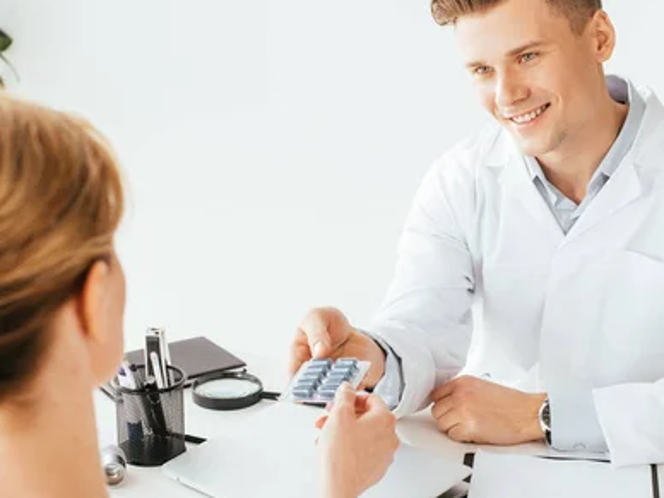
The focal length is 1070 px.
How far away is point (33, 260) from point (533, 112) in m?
1.24

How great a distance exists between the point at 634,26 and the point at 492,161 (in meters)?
0.74

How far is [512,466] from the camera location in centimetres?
135

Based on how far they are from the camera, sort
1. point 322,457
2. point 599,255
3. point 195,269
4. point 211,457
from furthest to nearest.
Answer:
point 195,269 > point 599,255 > point 211,457 > point 322,457

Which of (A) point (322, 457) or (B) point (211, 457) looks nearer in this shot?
(A) point (322, 457)

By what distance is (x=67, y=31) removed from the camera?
275cm

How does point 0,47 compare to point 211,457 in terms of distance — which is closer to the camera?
point 211,457

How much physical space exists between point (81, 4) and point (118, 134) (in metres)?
0.34

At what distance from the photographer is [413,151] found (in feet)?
8.65

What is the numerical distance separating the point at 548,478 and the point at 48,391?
2.51 feet

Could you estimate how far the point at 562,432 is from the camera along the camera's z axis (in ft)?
4.66

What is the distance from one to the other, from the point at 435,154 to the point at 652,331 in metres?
0.98

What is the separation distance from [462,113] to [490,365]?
845 mm

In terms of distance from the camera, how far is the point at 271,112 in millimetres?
2722

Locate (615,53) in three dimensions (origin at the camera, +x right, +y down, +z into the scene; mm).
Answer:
(648, -446, 2432)

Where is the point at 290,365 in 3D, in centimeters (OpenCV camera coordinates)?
(-6, 17, 154)

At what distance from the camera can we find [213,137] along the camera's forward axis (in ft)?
9.11

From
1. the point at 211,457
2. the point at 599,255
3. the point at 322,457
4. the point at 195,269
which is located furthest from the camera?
the point at 195,269

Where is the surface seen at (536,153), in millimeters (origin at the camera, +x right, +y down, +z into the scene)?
(346, -162, 1802)

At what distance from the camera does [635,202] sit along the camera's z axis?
1.74 metres

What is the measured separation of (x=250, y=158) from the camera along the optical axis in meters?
2.77

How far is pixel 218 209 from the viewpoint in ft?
9.28

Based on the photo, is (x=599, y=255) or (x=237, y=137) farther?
(x=237, y=137)
